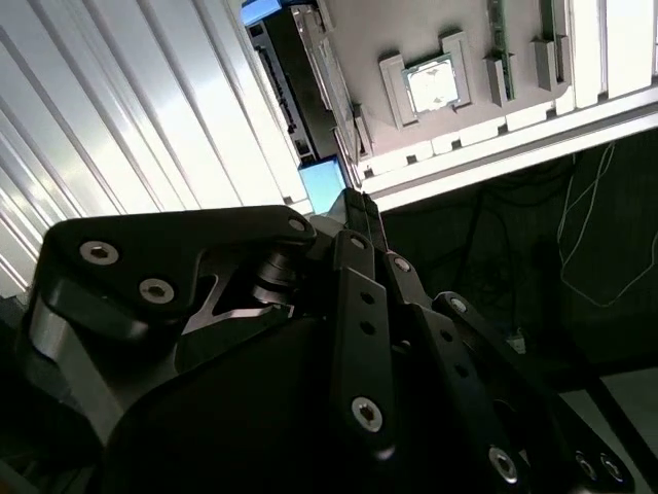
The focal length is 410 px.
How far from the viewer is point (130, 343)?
0.238 ft

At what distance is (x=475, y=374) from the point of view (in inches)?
3.39

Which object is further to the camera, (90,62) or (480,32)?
(90,62)

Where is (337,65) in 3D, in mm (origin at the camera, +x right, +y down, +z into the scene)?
(8, -136, 307)

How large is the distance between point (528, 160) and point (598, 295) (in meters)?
1.354

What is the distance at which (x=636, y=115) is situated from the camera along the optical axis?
1.101 feet

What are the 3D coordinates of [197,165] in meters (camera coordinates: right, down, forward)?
(-0.119, -0.073, 0.371)

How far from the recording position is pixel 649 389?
5.066 ft

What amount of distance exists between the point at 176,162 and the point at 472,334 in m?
0.330

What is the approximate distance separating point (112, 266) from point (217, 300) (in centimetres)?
3.4

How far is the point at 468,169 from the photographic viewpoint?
36.3 cm

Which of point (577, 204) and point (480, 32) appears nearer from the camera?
point (480, 32)

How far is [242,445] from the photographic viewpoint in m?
0.061

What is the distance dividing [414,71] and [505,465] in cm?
29.4

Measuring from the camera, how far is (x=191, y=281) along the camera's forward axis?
3.21 inches

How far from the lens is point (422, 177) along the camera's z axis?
369 millimetres

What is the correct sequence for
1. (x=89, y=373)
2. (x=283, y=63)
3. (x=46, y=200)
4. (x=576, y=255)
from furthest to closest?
(x=576, y=255) > (x=46, y=200) > (x=283, y=63) > (x=89, y=373)

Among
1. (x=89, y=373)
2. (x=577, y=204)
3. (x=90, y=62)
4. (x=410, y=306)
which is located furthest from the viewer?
(x=577, y=204)

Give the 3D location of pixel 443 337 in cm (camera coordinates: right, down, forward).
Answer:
(2.7, 2.2, 9.5)

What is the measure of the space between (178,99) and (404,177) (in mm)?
207

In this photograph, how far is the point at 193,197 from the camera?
0.387 meters

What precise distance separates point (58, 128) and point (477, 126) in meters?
0.367

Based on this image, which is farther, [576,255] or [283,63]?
[576,255]
